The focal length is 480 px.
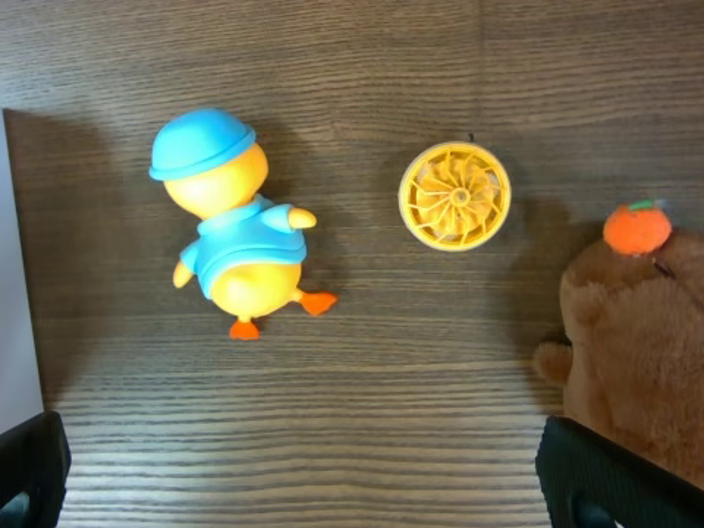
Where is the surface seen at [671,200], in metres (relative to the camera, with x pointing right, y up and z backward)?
(0.159, 0.032, -0.253)

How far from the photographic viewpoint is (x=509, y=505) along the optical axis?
0.903 feet

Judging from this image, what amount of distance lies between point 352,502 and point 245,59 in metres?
0.256

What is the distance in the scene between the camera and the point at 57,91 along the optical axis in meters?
0.252

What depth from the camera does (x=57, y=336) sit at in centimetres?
27.0

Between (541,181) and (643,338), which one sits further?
(541,181)

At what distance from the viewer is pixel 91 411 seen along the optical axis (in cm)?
27.5

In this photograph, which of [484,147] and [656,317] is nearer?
[656,317]

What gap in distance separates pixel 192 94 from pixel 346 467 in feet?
0.743

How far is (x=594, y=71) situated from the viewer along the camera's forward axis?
246 millimetres

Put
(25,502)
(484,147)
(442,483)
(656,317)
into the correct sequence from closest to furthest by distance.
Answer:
(25,502) < (656,317) < (484,147) < (442,483)

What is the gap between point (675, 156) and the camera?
25.0 cm

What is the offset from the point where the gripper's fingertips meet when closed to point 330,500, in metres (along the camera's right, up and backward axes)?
(-0.004, -0.104, -0.183)

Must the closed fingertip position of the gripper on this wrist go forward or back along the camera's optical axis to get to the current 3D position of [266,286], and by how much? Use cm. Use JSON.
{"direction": "forward", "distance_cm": 12.5}

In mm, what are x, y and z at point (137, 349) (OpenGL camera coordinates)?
(-127, -51, -269)

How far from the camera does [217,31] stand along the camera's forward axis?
0.246 metres

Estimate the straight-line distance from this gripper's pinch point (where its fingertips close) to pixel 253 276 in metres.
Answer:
0.129

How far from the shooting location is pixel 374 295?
0.262 m

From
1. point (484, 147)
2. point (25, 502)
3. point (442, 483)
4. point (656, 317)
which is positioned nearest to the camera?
point (25, 502)

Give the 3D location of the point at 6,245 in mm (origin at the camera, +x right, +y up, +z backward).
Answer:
(-195, 10, -250)

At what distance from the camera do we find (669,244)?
0.210 meters

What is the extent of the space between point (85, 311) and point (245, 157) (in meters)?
0.141

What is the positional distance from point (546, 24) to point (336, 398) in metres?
0.222

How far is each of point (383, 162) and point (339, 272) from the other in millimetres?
63

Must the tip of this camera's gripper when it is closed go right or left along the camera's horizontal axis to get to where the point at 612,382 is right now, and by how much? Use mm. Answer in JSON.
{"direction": "right", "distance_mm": 116}

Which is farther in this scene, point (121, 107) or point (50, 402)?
point (50, 402)

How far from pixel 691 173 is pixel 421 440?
0.194 metres
